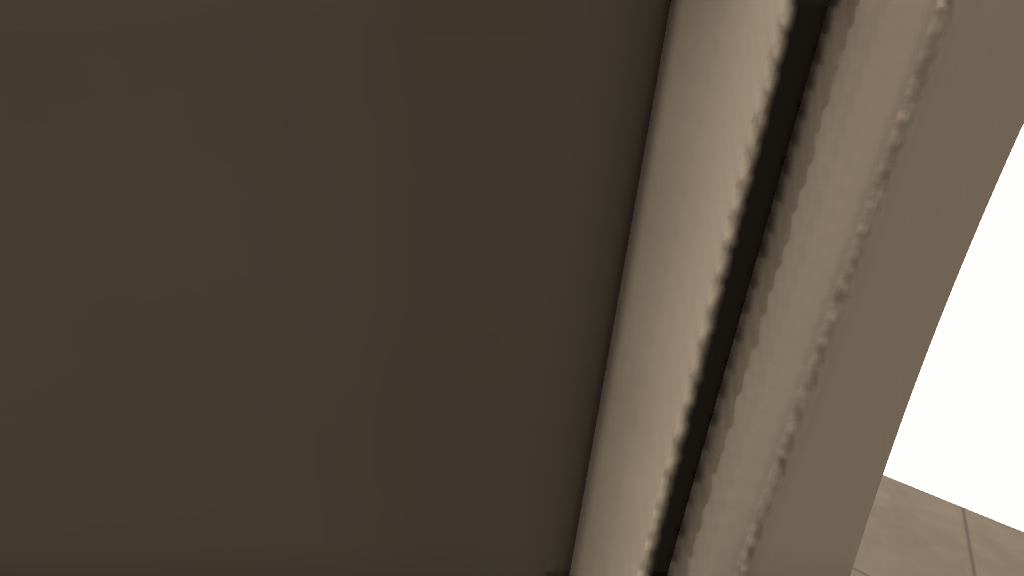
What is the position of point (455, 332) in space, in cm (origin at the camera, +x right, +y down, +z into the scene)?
(-1.9, 1.5, 16.1)

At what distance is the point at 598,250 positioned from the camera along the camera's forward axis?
0.234m

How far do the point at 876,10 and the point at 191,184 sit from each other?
0.324 meters

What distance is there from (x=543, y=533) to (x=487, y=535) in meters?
0.074

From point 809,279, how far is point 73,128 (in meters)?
0.341

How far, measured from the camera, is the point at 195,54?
0.081 meters

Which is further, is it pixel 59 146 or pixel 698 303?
pixel 698 303

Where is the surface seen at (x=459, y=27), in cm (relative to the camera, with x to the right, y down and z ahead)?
(-1.4, -6.8, 12.5)

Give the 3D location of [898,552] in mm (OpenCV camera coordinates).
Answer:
(639, 437, 798)

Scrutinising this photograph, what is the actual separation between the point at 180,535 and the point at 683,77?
24.5 centimetres

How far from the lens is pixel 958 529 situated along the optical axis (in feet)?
2.805

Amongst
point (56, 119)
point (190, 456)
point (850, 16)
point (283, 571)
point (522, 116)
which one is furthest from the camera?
point (850, 16)

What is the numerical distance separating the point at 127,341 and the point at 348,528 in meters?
0.090

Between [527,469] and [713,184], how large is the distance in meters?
0.165

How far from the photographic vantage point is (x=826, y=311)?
30.1cm

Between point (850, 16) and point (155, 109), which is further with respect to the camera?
point (850, 16)

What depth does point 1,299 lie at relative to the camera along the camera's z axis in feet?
0.233

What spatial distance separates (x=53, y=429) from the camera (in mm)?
81

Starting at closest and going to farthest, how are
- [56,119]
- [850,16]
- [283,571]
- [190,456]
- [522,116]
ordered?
[56,119] < [190,456] < [283,571] < [522,116] < [850,16]

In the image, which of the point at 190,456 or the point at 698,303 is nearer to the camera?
the point at 190,456

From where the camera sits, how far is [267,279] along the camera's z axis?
0.103 m

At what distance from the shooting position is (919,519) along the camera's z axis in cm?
87.0

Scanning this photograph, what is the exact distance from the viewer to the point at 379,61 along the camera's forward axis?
0.110 meters
